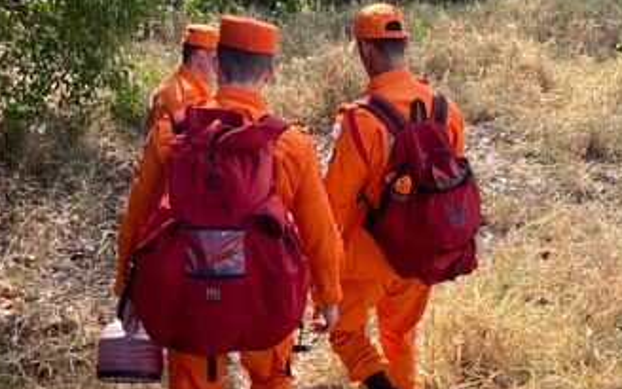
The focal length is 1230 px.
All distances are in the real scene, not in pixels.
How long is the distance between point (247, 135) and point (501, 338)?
197 cm

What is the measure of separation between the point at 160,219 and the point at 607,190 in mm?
4002

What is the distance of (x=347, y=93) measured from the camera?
26.8 feet

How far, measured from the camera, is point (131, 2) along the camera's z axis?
7.17 meters

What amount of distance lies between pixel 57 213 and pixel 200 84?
2312mm

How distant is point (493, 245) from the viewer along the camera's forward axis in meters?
6.05

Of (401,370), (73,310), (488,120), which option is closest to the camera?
(401,370)

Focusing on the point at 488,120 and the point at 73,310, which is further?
the point at 488,120

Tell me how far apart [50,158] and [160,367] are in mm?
3856

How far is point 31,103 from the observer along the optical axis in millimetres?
6959

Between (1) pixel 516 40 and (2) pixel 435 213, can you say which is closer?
(2) pixel 435 213

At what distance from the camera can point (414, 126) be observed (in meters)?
3.82

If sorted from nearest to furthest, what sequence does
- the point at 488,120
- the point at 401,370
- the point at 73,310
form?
the point at 401,370 → the point at 73,310 → the point at 488,120

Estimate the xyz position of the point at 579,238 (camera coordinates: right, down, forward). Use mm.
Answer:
(1306, 211, 5942)

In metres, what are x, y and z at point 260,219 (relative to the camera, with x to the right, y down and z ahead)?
(-0.13, 0.06, 3.17)

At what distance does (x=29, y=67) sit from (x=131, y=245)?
151 inches

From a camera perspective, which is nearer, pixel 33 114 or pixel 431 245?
pixel 431 245

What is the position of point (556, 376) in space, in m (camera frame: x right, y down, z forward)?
(0.93, 0.69, 4.61)

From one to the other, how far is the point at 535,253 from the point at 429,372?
53.1 inches

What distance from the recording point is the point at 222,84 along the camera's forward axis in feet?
11.4

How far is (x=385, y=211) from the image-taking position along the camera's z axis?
12.6 feet

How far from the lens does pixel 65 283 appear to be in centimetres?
574

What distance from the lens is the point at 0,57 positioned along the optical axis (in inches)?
278
